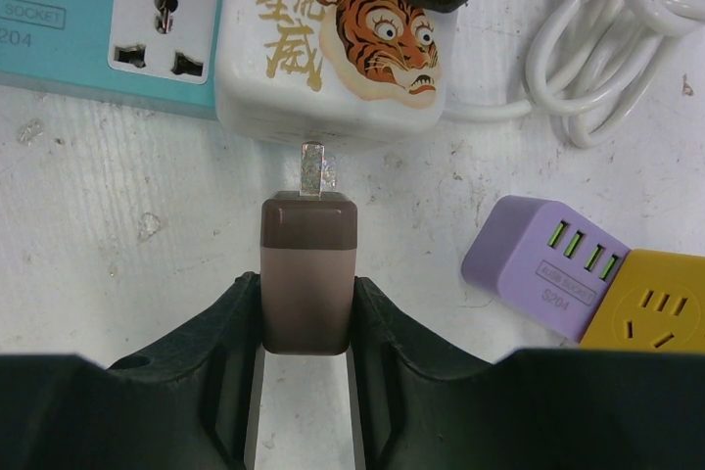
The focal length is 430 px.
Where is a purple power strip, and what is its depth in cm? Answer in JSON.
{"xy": [543, 259], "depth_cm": 18.0}
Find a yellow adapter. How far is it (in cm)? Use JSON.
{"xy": [664, 312], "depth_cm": 15.9}
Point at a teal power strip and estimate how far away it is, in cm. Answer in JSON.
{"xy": [27, 44], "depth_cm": 14.0}
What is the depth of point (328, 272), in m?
0.12
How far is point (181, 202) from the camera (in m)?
0.18
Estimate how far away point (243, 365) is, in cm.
10.9
